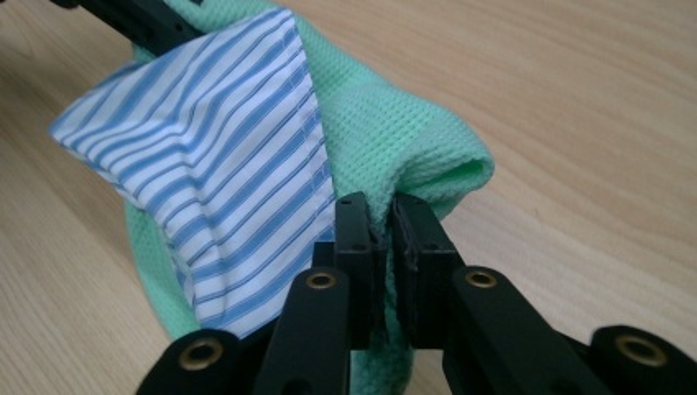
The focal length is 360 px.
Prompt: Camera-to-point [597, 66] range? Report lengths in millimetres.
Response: 204 mm

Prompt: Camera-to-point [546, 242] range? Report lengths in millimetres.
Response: 156 mm

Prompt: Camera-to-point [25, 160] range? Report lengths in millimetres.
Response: 191 mm

